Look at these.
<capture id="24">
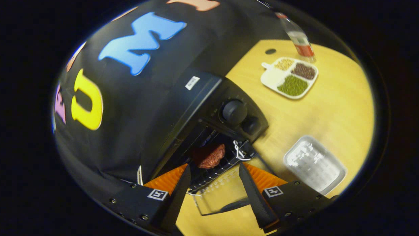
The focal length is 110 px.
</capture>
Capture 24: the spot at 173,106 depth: 209 mm
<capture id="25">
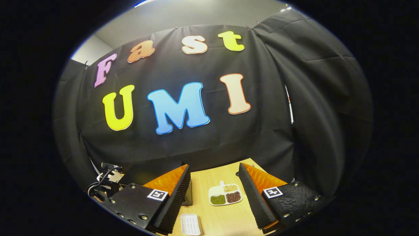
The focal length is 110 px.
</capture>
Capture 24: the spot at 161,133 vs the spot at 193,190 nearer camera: the spot at 161,133
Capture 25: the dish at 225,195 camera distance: 376 mm
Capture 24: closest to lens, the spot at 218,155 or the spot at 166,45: the spot at 218,155
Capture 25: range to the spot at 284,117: 641 mm
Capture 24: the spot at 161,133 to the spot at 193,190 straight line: 214 mm
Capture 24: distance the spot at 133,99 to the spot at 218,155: 418 mm
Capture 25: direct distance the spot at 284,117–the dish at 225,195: 671 mm
